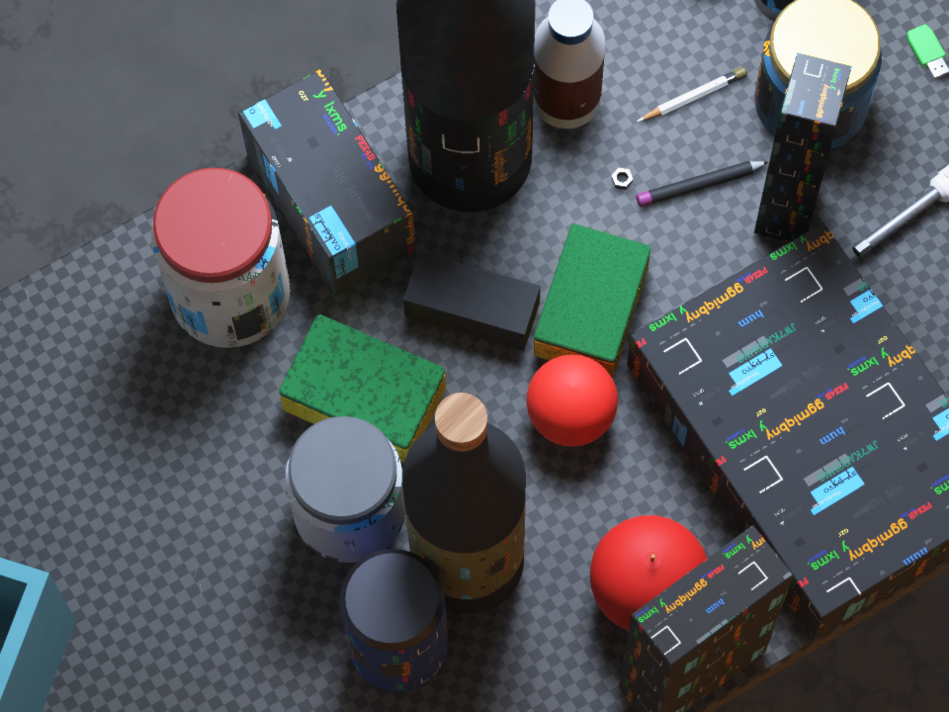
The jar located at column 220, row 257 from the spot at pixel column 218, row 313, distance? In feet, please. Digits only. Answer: 0.2
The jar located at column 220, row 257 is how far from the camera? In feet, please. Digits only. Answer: 6.0
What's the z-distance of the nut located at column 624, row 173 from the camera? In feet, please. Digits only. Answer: 6.5
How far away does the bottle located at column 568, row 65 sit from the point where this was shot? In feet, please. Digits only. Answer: 6.3
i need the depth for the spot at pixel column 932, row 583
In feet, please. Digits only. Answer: 8.4
